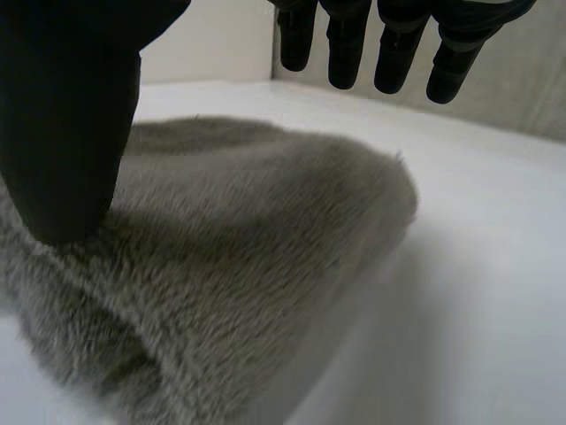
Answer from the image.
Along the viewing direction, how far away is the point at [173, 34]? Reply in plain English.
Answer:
The distance between the lens and the point at [173, 34] is 67.2 centimetres.
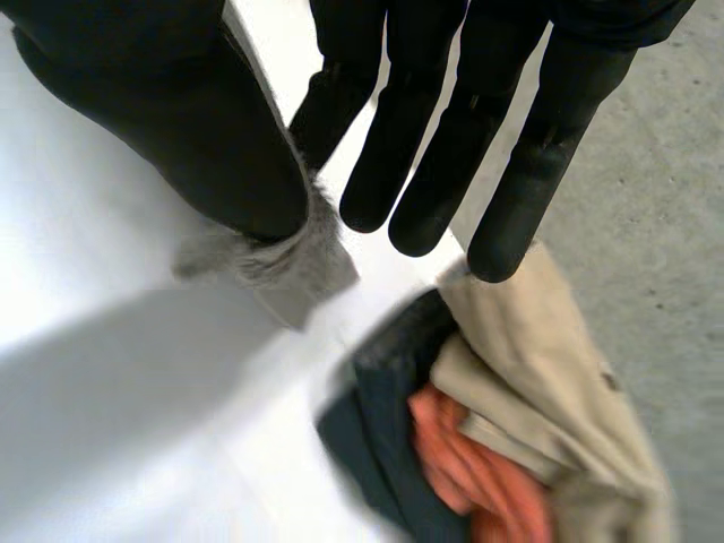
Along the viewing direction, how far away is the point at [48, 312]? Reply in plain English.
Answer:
The distance between the lens and the point at [48, 312] is 25.0 centimetres.
